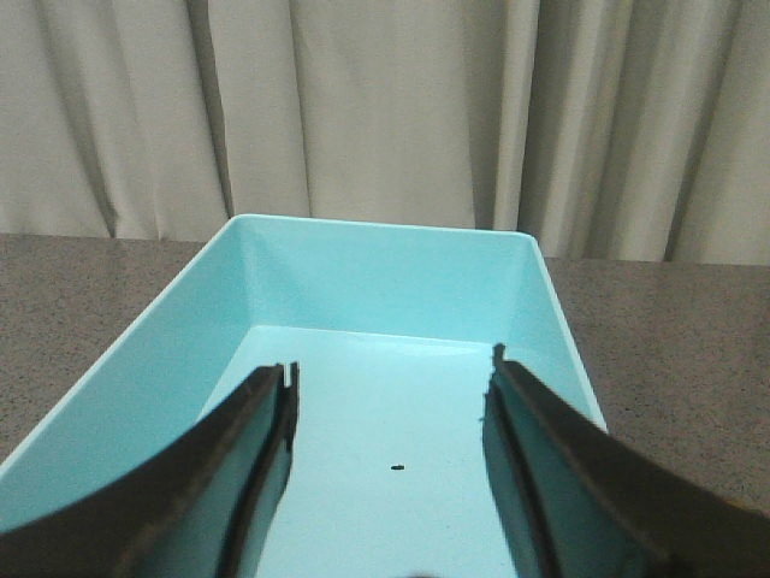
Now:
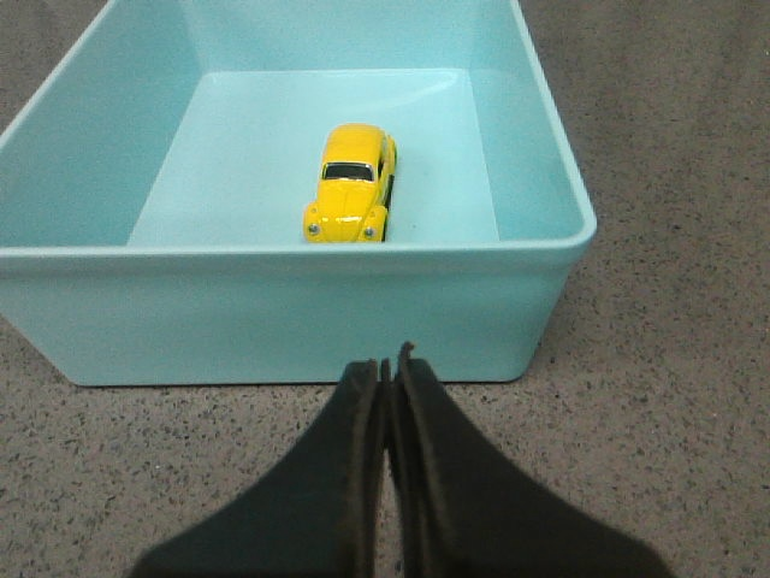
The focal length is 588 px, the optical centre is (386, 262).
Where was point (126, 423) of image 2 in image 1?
out of view
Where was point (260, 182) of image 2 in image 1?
hidden
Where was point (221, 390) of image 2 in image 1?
out of view
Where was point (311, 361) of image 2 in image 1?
out of view
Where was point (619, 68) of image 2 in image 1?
[654, 361]
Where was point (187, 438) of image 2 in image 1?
out of view
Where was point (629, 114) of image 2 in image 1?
[671, 414]
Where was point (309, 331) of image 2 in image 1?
out of view
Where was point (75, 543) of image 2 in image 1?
out of view
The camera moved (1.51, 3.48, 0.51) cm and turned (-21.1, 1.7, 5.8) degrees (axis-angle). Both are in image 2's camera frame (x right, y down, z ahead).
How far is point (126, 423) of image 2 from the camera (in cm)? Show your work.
Same point in image 1: out of view, so can't triangulate
Depth ≈ 26.9 cm
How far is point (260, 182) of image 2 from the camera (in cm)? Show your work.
Same point in image 1: hidden, so can't triangulate
Depth ≈ 38.4 cm
